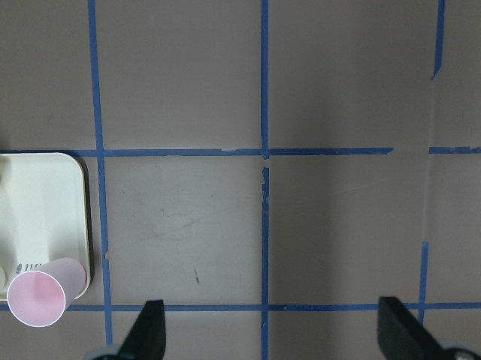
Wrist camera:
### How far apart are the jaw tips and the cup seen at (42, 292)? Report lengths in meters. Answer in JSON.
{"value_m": 0.441}

